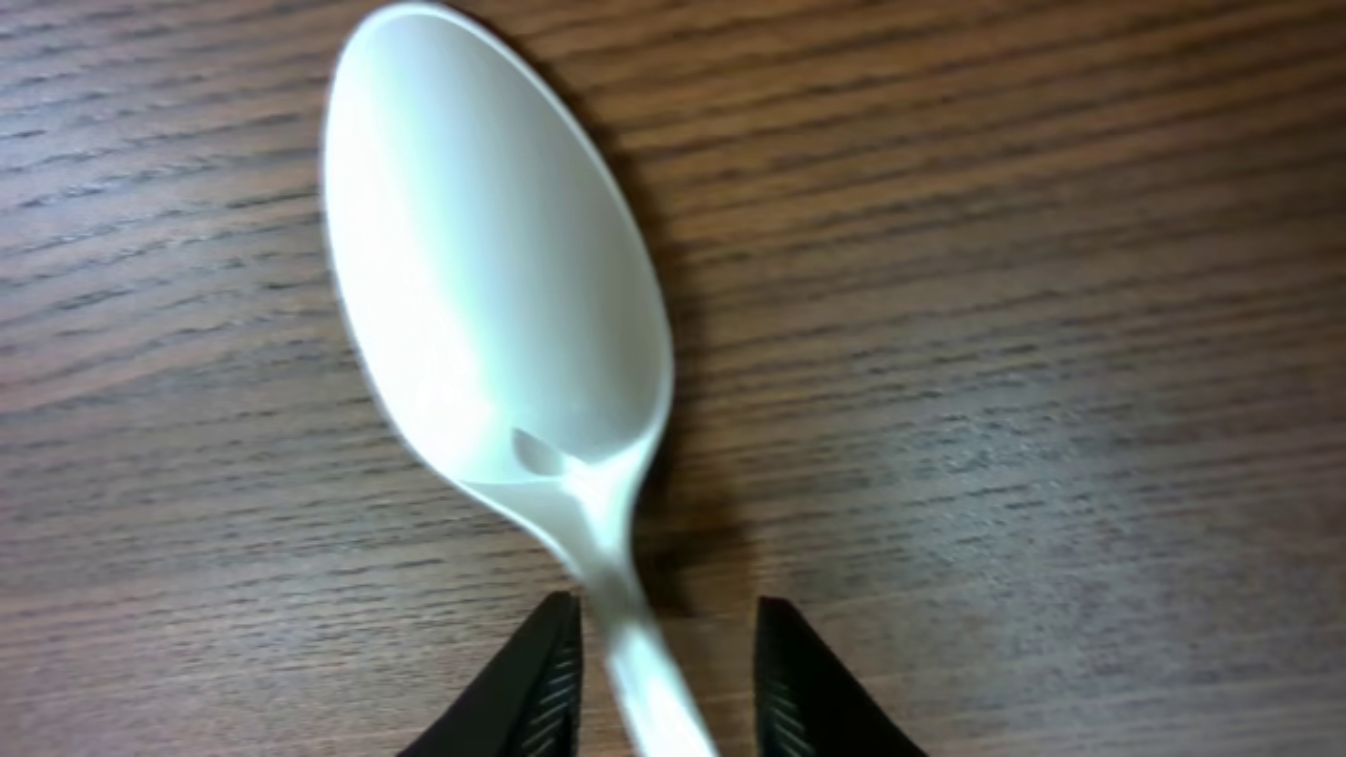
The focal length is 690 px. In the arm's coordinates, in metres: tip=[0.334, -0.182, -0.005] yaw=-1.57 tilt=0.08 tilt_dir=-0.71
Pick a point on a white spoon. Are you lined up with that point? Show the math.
White spoon: at (497, 284)
Where the gripper would land: (664, 618)
Offset right in the image ≈ -0.020 m
Offset up in the image ≈ 0.048 m
Image right, in the arm's axes = (cos(yaw), sin(yaw)) = (cos(-1.57), sin(-1.57)) = (0.001, -1.000)
Image up, in the arm's axes = (-sin(yaw), cos(yaw)) = (1.000, 0.001)
Move = offset right × image right + offset up × image up = -0.020 × (0.001, -1.000) + 0.048 × (1.000, 0.001) = (0.048, 0.020) m
Target = tip + move = (0.334, -0.182) + (0.048, 0.020) = (0.382, -0.162) m
Distance to move = √(0.048² + 0.020²) = 0.052 m
Lined up (within 0.02 m)? 0.052 ≥ 0.02, so no
